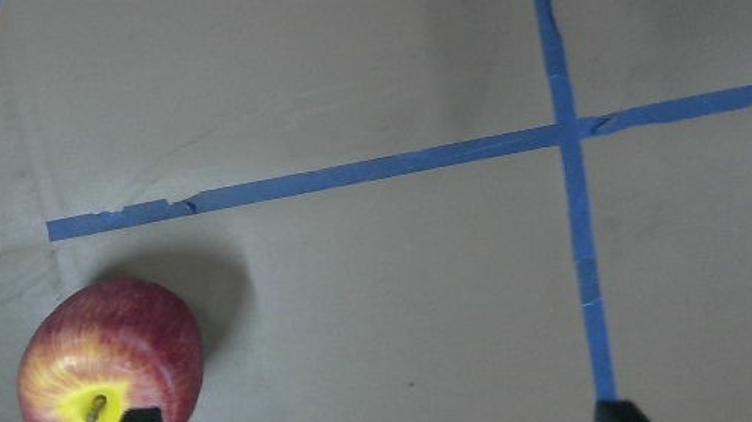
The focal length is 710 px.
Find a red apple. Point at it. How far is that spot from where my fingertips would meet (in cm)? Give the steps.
Where the fingertips would meet: pixel (374, 419), depth ≈ 16.0 cm
Red apple: pixel (117, 348), depth ≈ 28.2 cm
Forward = object depth − fingertip depth = 28.2 − 16.0 = 12.2 cm
Right of the fingertips ≈ -9.3 cm
Down from the fingertips ≈ 1.5 cm
Straight-line distance = √(forward² + right² + down²) = √(12.2² + (-9.3)² + 1.5²) = 15.4 cm
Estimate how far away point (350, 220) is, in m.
0.334
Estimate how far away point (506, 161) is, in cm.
32.9
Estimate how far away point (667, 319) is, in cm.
34.1
